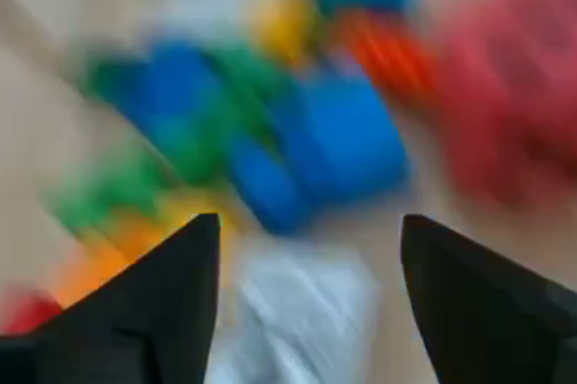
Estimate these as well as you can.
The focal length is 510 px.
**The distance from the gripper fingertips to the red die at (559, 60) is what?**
0.148 m

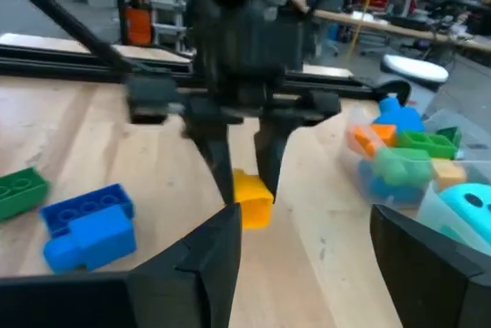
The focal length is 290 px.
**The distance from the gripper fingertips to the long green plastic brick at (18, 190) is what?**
0.278 m

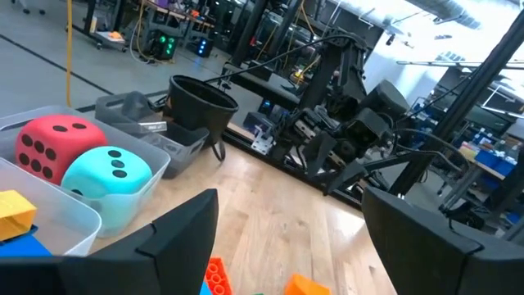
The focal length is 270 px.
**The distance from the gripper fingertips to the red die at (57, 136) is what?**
0.363 m

